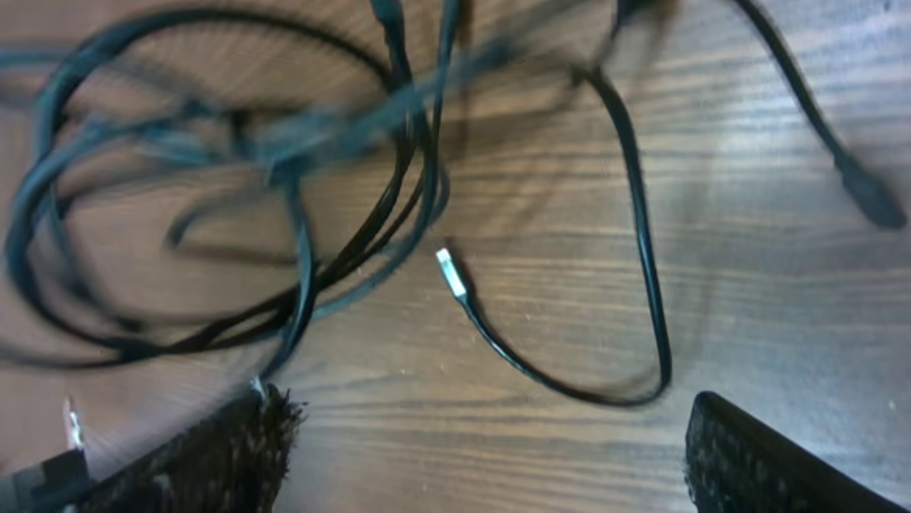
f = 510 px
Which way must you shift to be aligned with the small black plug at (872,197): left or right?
Right.
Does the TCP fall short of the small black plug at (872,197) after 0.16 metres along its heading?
No.
